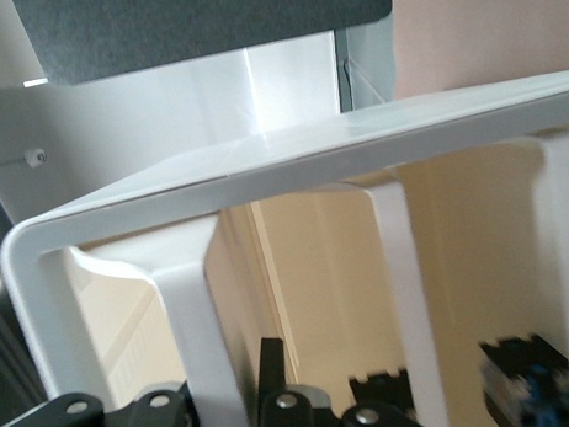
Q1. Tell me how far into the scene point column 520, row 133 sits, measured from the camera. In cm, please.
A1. Around 16.8 cm.

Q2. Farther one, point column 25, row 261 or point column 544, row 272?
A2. Point column 544, row 272.

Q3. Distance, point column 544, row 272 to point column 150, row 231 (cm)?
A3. Around 16.9 cm.

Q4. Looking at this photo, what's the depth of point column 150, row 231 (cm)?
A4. Around 16.7 cm.

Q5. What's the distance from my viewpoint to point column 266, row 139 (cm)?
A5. Around 29.5 cm.

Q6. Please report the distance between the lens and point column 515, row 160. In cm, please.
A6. Around 20.4 cm.

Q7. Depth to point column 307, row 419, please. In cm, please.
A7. Around 11.3 cm.

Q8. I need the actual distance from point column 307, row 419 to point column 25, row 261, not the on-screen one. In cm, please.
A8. Around 11.3 cm.

